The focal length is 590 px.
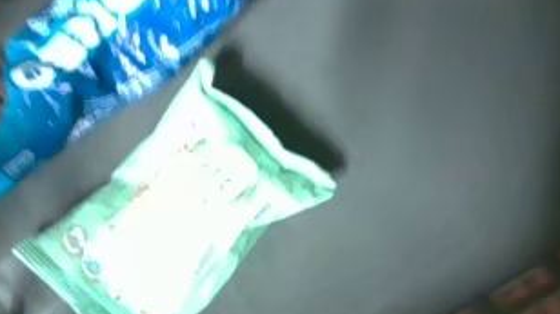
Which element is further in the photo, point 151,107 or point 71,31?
point 151,107

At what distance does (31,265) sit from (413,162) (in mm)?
184

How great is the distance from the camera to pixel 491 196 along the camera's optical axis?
28.1 centimetres

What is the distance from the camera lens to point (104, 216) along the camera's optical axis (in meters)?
0.258

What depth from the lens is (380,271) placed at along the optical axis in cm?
28.3

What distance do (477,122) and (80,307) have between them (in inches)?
8.03

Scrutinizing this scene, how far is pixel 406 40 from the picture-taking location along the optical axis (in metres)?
0.278

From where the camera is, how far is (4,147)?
9.95 inches

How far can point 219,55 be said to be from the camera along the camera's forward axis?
0.912ft

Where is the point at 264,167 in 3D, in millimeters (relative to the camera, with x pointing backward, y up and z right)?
(-249, -5, -7)

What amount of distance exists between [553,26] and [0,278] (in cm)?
29.1

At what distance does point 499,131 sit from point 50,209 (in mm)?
217

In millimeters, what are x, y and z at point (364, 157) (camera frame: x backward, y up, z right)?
(-281, 0, 40)

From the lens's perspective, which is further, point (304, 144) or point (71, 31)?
point (304, 144)

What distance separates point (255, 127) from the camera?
0.831ft

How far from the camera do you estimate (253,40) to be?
0.278 meters

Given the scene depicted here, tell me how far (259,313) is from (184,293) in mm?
48

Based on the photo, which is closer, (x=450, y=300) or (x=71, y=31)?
(x=71, y=31)

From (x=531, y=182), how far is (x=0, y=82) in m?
0.244

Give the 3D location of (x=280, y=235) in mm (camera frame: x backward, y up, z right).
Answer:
(-284, -38, 0)

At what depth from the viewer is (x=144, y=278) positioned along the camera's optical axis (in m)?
0.252
